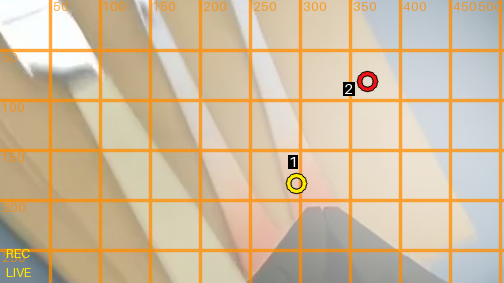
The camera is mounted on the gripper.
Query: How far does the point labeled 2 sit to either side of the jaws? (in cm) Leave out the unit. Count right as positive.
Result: 2.0
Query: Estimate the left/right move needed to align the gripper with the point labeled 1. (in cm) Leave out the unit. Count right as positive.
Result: -0.5
